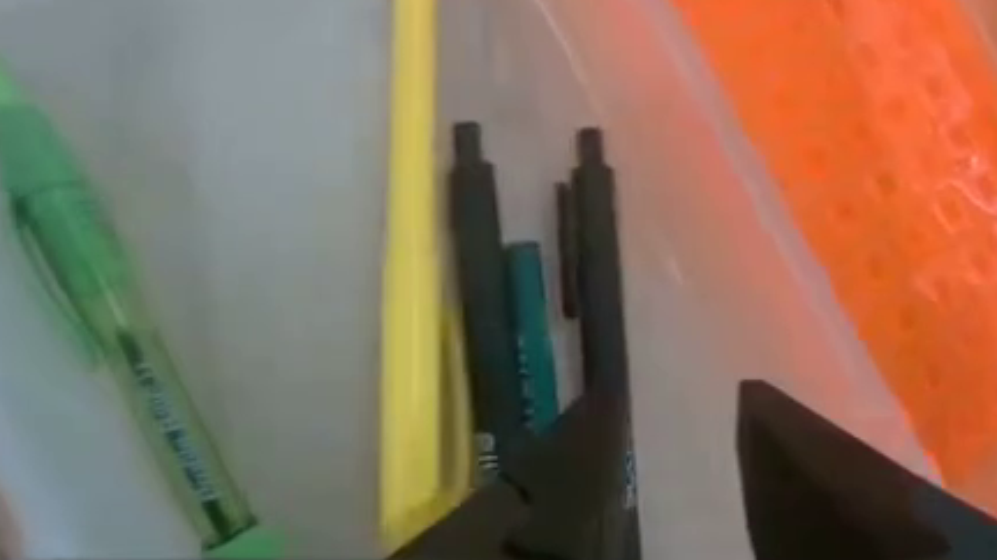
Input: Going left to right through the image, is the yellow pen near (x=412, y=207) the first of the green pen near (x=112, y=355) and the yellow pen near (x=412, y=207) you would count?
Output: no
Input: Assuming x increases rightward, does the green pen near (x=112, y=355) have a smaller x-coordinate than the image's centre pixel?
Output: yes
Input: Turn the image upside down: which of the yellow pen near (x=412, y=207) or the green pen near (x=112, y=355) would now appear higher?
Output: the green pen
